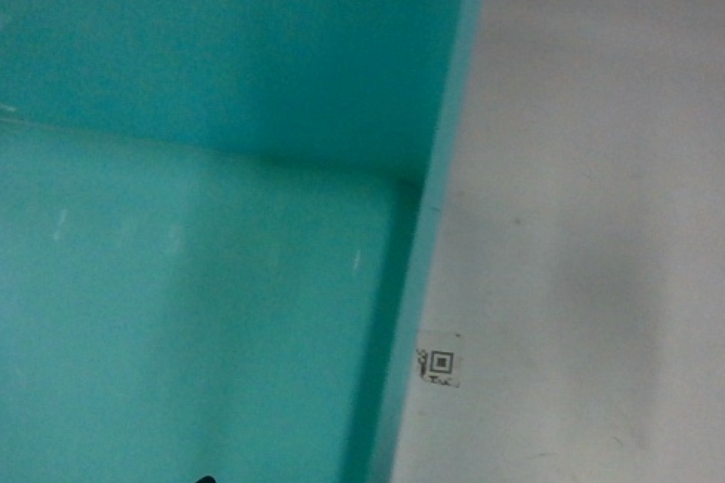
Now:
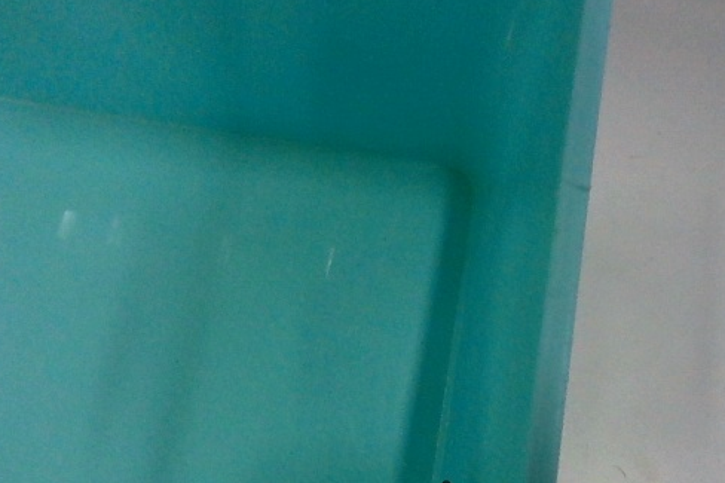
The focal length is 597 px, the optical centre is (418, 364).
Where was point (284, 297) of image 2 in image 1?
[349, 294]
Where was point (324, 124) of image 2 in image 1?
[385, 145]
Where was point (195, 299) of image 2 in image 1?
[273, 294]
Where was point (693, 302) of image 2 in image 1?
[698, 302]
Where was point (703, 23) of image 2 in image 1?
[716, 51]
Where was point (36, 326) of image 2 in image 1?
[140, 315]
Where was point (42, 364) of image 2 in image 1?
[146, 348]
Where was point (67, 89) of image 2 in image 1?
[165, 113]
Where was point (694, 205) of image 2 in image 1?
[702, 217]
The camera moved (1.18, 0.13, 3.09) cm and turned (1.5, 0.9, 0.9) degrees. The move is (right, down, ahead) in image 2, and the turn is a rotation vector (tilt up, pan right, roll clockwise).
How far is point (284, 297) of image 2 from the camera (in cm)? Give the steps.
Match in image 1: (349, 294)
Lens distortion: small
Without the rotation = (349, 294) rotated by (-1.5, -0.9, -0.9) degrees = (339, 311)
Shift in x = 339 - 284 = 55 px
Pixels from centre = 339 - 418 = -79 px
Depth = (focal length * move right - pixels from centre * move ahead) / shift = (597 * 1.18 - (-79) * 3.09) / 55 = (704.46 - (-244.11)) / 55 = 948.57 / 55 = 17.2 cm
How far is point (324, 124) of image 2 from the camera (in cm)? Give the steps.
Match in image 1: (385, 145)
Lens distortion: small
Without the rotation = (385, 145) rotated by (-1.5, -0.9, -0.9) degrees = (373, 163)
Shift in x = 373 - 324 = 49 px
Pixels from centre = 373 - 418 = -45 px
Depth = (focal length * move right - pixels from centre * move ahead) / shift = (597 * 1.18 - (-45) * 3.09) / 49 = (704.46 - (-139.05)) / 49 = 843.51 / 49 = 17.2 cm
